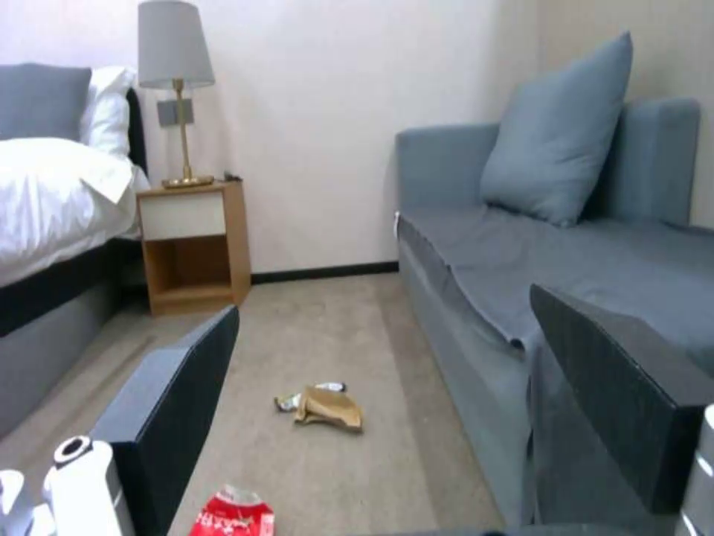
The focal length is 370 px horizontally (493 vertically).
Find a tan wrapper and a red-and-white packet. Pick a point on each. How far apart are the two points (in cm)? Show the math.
Tan wrapper: at (329, 409), depth ≈ 93.1 cm
Red-and-white packet: at (233, 514), depth ≈ 67.5 cm
Offset in the image plane ≈ 17.5 cm
Depth offset = 93.1 - 67.5 = 25.6 cm
Straight-line distance = sqrt(offset in the image plane^2 + depth offset^2) = sqrt(17.5^2 + 25.6^2) = 31.0 cm
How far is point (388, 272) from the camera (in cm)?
205.5
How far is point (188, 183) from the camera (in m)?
1.639
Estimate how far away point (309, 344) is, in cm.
135.4
